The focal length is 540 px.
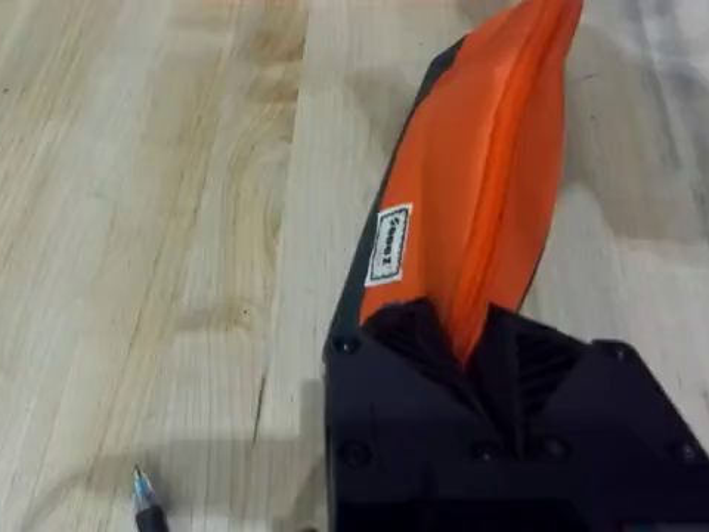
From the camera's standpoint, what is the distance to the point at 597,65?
35.8 cm

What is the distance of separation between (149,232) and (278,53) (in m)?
0.15

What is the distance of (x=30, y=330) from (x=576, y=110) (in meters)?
0.33

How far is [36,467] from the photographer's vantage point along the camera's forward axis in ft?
0.74

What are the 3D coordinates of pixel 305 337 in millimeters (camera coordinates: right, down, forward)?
(-24, 35, 262)

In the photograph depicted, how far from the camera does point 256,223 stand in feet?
0.94

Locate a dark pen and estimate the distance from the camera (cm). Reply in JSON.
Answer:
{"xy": [148, 503], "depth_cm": 21.8}

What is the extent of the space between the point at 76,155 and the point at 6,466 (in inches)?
6.57

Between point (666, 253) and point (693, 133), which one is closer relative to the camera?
point (666, 253)

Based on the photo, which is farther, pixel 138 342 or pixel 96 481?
pixel 138 342

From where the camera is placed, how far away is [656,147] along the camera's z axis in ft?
1.09

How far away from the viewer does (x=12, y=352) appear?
0.25m

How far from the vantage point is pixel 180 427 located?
23.8 centimetres

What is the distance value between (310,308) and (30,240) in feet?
0.50

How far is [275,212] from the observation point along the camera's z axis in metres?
0.29

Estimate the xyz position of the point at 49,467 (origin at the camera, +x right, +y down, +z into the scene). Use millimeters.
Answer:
(-134, 88, 226)

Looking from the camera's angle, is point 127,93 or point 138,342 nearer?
point 138,342

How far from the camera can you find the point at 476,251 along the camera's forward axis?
0.18 m
